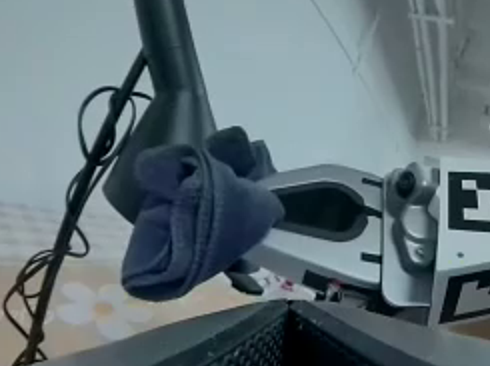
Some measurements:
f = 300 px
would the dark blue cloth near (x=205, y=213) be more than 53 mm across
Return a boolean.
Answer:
true
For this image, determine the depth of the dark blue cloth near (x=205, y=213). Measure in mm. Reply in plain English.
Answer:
Somewhere near 152 mm.
